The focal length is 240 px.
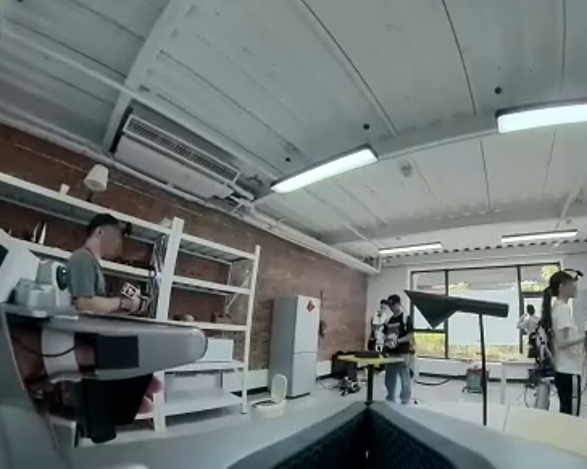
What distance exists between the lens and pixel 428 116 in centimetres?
167.2

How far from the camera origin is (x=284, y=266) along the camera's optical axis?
382.2 cm

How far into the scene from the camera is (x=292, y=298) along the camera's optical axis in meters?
3.196

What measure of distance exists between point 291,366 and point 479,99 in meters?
3.364

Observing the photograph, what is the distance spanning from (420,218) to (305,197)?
5.467 ft

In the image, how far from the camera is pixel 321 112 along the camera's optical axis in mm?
1927

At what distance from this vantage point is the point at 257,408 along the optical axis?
5.080ft

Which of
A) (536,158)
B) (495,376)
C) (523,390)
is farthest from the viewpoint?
(495,376)

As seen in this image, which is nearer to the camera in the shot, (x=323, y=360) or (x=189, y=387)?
(x=189, y=387)

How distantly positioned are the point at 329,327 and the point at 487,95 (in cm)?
405.5

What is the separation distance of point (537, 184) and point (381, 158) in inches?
72.94

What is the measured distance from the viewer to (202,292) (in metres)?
2.846

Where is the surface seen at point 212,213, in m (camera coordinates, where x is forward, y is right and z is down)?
(3.202, -1.024, -0.274)

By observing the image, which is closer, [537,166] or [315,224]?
[537,166]

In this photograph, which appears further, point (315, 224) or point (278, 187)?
point (315, 224)

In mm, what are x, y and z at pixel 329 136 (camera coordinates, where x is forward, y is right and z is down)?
(2170, 290, -887)

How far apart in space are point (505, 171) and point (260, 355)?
3.734 m

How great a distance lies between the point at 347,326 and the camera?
14.892ft

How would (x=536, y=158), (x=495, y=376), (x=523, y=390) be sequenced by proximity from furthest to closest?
1. (x=495, y=376)
2. (x=523, y=390)
3. (x=536, y=158)

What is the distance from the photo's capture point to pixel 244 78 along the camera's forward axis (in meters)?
1.755

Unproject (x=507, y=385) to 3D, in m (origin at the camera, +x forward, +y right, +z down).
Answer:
(2.378, 3.316, 2.376)

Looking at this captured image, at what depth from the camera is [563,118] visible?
2.829 ft

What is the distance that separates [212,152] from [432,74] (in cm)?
205.0
